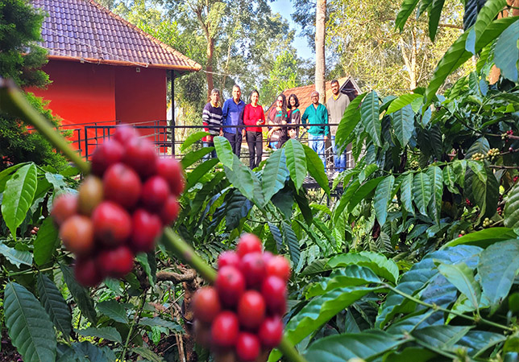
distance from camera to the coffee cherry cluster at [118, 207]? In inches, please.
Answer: 9.2
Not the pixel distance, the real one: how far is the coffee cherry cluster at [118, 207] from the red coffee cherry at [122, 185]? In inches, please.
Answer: 0.3
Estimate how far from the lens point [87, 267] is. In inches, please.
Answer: 9.2
